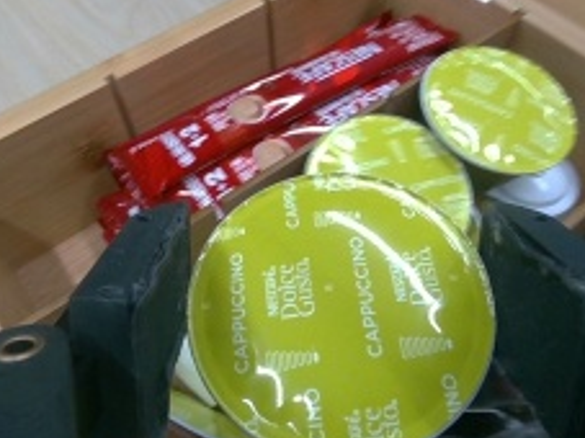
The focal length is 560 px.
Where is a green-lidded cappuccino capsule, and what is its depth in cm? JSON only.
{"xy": [338, 315], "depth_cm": 8.0}
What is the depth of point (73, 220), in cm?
23.3
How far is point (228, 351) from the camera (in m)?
0.081
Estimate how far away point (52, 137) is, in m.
0.200
